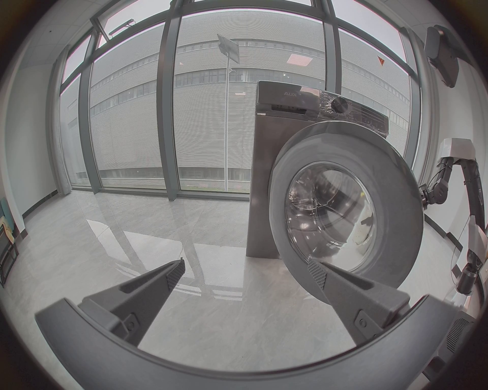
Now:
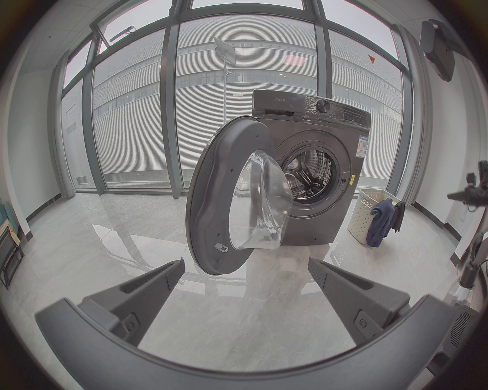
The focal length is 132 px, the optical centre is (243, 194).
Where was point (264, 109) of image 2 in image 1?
[270, 105]
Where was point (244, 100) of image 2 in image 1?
[247, 99]
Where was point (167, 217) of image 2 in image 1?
[161, 221]
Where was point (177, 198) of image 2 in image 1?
[173, 200]
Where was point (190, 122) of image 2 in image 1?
[190, 121]
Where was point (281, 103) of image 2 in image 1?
[292, 98]
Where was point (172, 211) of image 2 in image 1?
[167, 214]
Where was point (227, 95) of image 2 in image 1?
[229, 91]
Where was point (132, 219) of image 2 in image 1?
[125, 221]
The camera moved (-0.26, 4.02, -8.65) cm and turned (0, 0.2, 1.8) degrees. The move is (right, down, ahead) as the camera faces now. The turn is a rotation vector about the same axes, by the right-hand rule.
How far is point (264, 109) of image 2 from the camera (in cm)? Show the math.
Same point in image 1: (270, 105)
Lens distortion: too large to triangulate
Estimated depth ≈ 46.1 cm
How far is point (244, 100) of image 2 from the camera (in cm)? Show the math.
Same point in image 1: (247, 99)
Lens distortion: too large to triangulate
Estimated depth ≈ 105.2 cm
